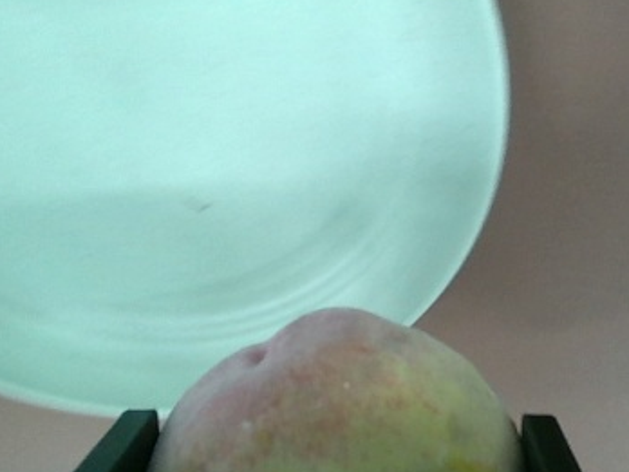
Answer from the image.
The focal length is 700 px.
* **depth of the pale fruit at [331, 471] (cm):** 12.4
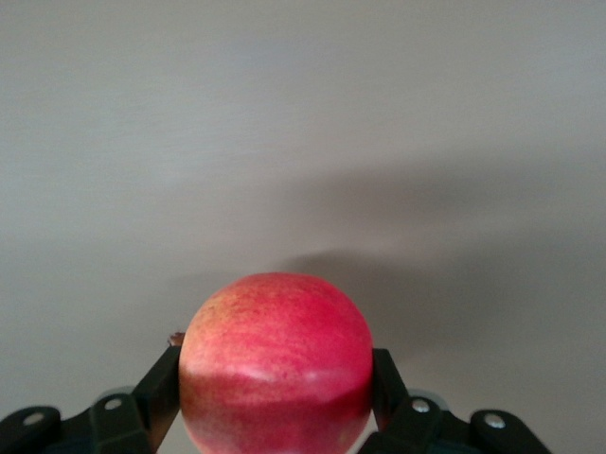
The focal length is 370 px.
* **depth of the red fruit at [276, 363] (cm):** 11.7
